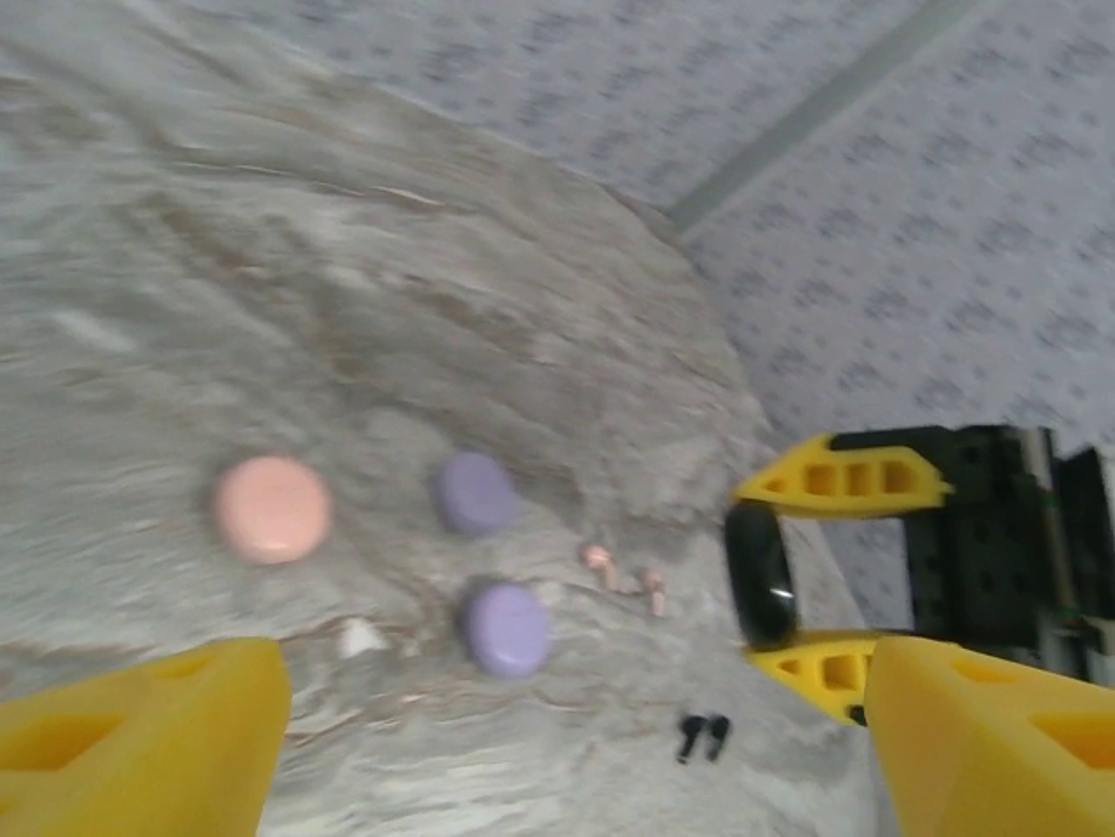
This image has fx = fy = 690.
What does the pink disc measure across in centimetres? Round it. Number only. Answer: 5
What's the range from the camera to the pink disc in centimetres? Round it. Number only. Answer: 30
